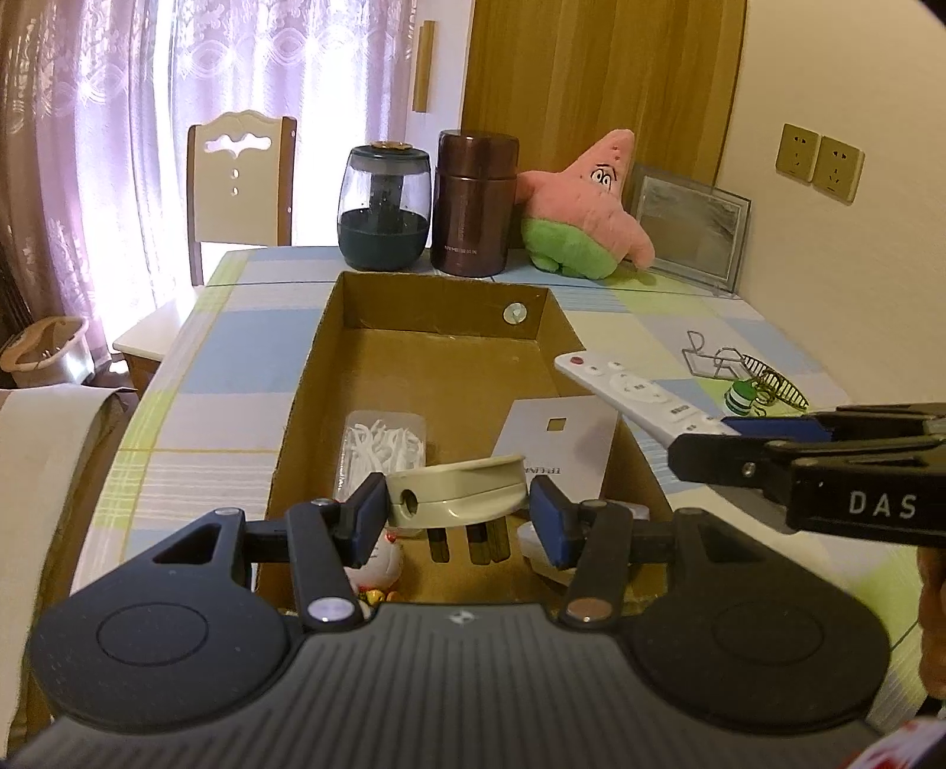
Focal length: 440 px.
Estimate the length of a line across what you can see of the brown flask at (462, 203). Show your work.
Physical span ≈ 10.7 cm
Edge pixels: (433, 200), (512, 208)
Apparent span = √((512 - 433)² + (208 - 200)²) = 79 px
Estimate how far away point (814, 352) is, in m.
0.526
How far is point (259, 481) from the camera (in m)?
0.278
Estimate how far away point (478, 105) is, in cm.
55.0
